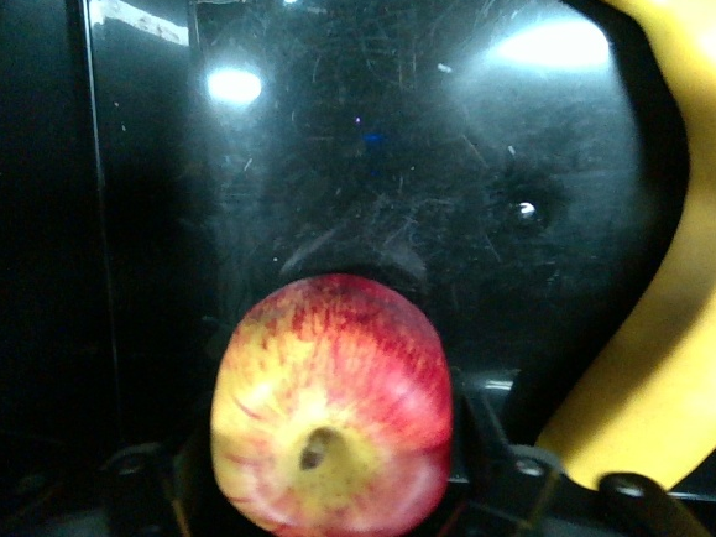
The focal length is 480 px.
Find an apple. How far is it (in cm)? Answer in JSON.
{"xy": [334, 416], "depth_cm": 11.2}
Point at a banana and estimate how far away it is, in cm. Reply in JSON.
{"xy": [677, 379], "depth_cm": 13.8}
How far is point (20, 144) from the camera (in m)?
0.164
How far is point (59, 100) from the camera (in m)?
0.160
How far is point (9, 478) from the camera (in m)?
0.200
